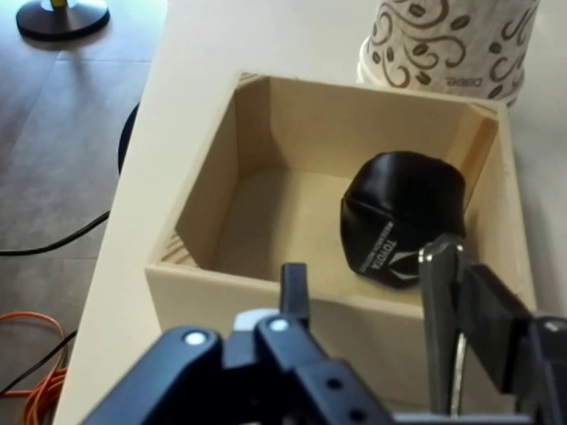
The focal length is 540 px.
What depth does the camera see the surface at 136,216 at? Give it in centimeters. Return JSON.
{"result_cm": 28.1}
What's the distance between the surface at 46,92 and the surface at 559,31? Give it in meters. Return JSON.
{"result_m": 1.687}
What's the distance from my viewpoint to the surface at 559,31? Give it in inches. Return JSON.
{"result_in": 16.4}
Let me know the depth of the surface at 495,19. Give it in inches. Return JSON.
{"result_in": 9.3}
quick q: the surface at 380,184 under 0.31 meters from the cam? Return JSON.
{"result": true}
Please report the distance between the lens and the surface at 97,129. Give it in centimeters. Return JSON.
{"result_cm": 164.8}
